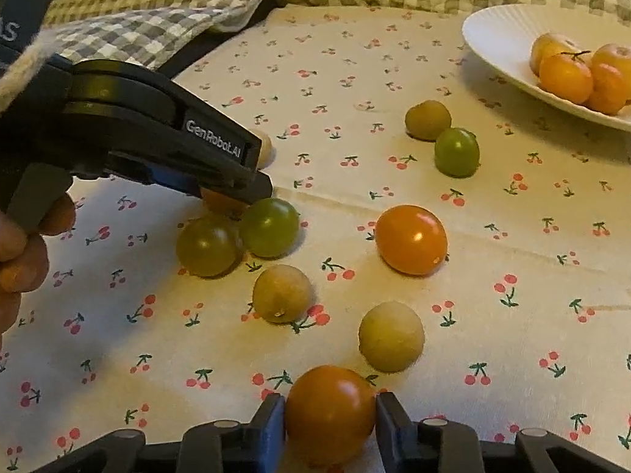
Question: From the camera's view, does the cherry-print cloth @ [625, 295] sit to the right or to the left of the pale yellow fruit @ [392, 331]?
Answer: right

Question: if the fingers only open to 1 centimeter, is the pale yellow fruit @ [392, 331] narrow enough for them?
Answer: no

